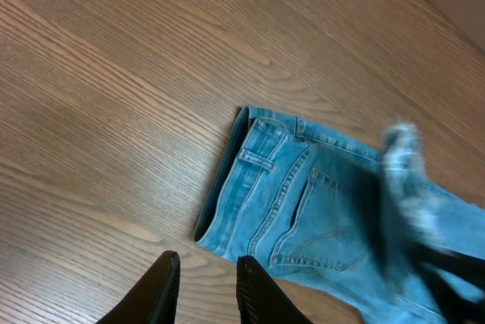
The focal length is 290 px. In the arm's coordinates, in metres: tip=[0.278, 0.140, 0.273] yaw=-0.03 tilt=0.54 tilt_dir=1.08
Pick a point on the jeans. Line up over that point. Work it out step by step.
Jeans: pixel (297, 206)
Going straight down, the gripper lands at: (150, 193)
Error right in the picture ≈ 0.201 m
Error up in the picture ≈ -0.018 m
Picture right, in the arm's axes = (cos(yaw), sin(yaw)) = (cos(-0.03), sin(-0.03)) = (1.000, -0.030)
Picture up, in the arm's axes = (-sin(yaw), cos(yaw)) = (0.030, 1.000)
Move = error right · picture right + error up · picture up = 0.201 · (1.000, -0.030) + (-0.018) · (0.030, 1.000) = (0.200, -0.024) m
Goal = tip + move = (0.278, 0.140) + (0.200, -0.024) = (0.478, 0.116) m
Distance to move = √(0.200² + (-0.024)²) = 0.201 m
Lined up before the move (within 0.02 m)? 0.201 ≥ 0.02, so no
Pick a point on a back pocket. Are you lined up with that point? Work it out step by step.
Back pocket: pixel (321, 243)
Going straight down, the gripper lands at: (150, 193)
Error right in the picture ≈ 0.239 m
Error up in the picture ≈ -0.071 m
Picture right, in the arm's axes = (cos(yaw), sin(yaw)) = (cos(-0.03), sin(-0.03)) = (1.000, -0.030)
Picture up, in the arm's axes = (-sin(yaw), cos(yaw)) = (0.030, 1.000)
Move = error right · picture right + error up · picture up = 0.239 · (1.000, -0.030) + (-0.071) · (0.030, 1.000) = (0.237, -0.078) m
Goal = tip + move = (0.278, 0.140) + (0.237, -0.078) = (0.515, 0.062) m
Distance to move = √(0.237² + (-0.078)²) = 0.250 m
Lined up (within 0.02 m)? 0.250 ≥ 0.02, so no
